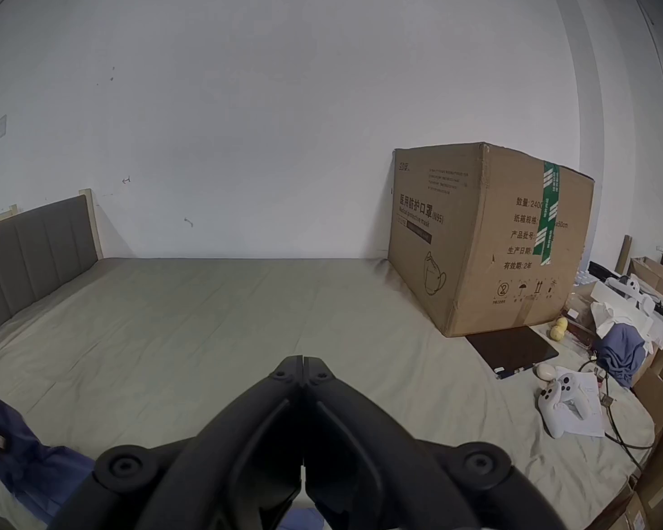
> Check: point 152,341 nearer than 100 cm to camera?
Yes.
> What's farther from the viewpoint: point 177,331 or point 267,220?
Point 267,220.
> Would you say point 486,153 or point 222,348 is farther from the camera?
Point 222,348.
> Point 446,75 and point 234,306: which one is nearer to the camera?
Point 234,306.
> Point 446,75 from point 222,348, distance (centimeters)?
136.8 cm.
